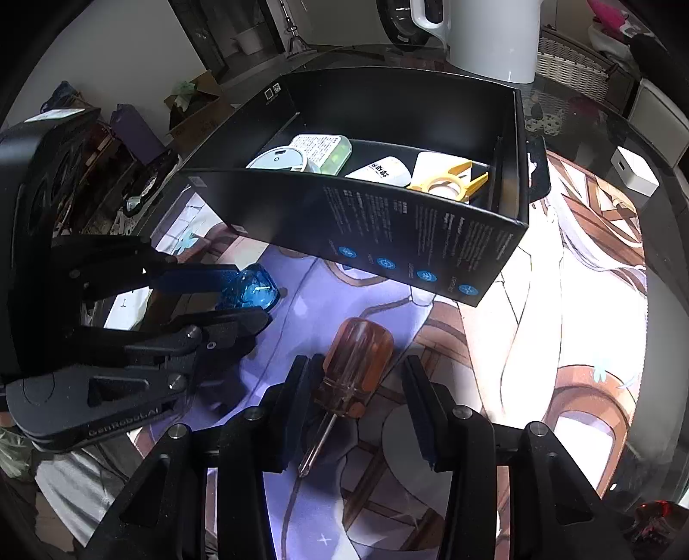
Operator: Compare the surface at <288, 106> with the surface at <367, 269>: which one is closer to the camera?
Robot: The surface at <367, 269>, I think.
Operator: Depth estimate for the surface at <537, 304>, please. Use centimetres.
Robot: 12.6 centimetres or so.
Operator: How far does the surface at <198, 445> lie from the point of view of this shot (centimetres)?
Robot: Roughly 6.3 centimetres.
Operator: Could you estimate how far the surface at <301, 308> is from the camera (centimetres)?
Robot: Depth: 15.1 centimetres.
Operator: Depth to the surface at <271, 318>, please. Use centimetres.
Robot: Approximately 15.2 centimetres.
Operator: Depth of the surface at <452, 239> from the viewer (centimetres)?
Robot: The depth is 8.9 centimetres.
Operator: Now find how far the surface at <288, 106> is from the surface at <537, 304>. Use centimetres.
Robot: Roughly 23.3 centimetres.
